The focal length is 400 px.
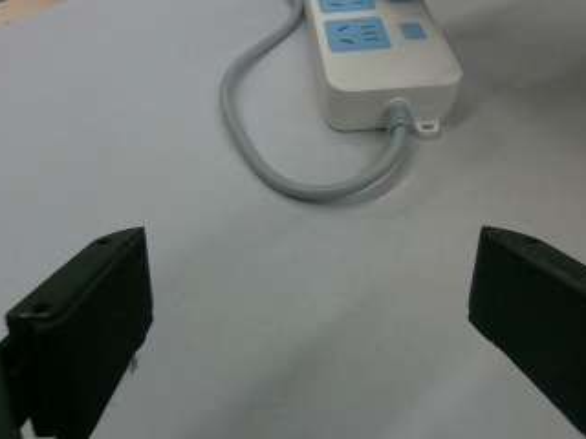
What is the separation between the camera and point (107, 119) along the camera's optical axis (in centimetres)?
23.6

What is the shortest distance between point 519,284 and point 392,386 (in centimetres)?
7.9

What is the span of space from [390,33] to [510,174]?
0.10 meters

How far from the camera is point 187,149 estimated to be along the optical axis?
218 mm

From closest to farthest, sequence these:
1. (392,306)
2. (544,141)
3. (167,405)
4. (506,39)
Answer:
1. (167,405)
2. (392,306)
3. (544,141)
4. (506,39)

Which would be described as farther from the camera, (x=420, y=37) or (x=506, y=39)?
(x=506, y=39)

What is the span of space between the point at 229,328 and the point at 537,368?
0.11 meters

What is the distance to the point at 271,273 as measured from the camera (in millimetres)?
171

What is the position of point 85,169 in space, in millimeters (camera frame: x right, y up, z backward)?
(-114, 27, -211)

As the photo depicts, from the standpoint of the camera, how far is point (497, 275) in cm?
8.5

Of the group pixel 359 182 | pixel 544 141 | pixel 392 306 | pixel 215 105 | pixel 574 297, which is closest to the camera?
pixel 574 297

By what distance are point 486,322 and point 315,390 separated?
0.241 feet

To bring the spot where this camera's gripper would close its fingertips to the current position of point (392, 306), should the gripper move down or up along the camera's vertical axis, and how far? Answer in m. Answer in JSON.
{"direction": "down", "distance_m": 0.028}

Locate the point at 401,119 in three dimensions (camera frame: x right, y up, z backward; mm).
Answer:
(54, 50, -198)

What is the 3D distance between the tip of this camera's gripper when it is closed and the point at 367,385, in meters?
0.06

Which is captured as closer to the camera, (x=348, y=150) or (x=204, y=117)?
(x=348, y=150)

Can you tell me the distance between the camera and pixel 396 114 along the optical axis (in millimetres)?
201

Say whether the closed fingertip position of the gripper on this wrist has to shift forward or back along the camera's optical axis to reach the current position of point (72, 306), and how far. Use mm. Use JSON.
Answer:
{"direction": "back", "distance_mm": 49}

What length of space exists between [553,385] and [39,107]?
0.29 meters

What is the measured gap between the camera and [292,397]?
14.1 cm

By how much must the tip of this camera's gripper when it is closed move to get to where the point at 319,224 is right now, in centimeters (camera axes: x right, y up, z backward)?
(0.6, 0.4, -7.3)

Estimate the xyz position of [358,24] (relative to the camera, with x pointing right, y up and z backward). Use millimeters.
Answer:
(38, 114, -232)

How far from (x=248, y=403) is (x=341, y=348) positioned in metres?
0.04

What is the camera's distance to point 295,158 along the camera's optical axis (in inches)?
8.31

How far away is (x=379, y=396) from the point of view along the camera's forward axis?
0.14m

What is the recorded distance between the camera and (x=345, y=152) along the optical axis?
0.696ft

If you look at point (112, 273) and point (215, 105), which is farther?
point (215, 105)
